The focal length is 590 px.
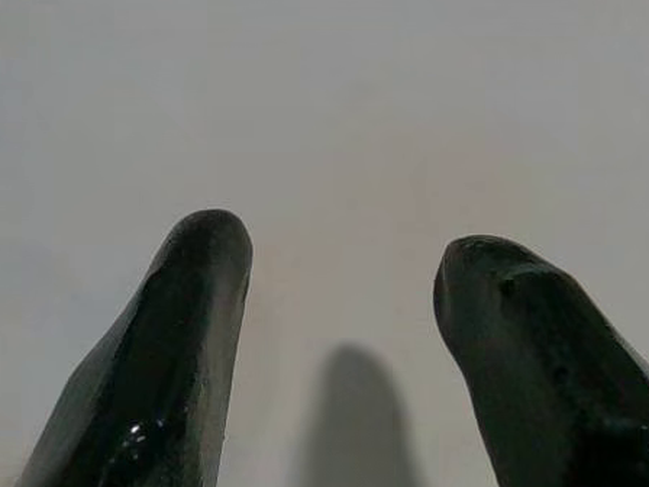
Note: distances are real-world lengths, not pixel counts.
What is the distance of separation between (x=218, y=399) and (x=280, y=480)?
4.3 centimetres

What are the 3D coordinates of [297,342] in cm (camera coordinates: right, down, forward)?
(-0.6, 2.2, 13.4)

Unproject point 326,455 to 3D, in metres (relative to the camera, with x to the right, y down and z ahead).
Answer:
(0.000, 0.041, 0.116)

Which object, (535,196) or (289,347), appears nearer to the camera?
(289,347)

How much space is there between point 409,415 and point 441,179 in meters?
0.08

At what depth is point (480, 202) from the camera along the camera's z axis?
0.18 meters

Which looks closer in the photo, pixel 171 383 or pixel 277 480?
pixel 171 383

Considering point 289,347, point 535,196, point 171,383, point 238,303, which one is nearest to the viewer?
point 171,383

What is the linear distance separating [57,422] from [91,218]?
0.10 m

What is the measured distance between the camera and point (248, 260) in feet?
0.35

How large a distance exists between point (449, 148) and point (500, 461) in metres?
0.13

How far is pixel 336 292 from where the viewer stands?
0.15m

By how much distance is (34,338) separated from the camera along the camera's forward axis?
0.418ft

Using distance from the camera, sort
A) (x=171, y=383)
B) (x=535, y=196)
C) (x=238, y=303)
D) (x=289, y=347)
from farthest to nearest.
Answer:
(x=535, y=196) > (x=289, y=347) > (x=238, y=303) > (x=171, y=383)

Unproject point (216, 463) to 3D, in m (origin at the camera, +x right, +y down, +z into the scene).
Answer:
(-0.016, 0.031, 0.085)

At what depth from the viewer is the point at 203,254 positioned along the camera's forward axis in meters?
0.08

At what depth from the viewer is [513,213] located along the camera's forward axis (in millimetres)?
176

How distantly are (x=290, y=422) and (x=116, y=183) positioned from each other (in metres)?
0.09

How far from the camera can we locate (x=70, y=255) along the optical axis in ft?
0.48

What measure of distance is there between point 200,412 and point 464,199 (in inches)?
5.12

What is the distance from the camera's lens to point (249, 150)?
0.18 m

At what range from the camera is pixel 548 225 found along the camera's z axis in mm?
174

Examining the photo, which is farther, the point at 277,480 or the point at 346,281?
the point at 346,281
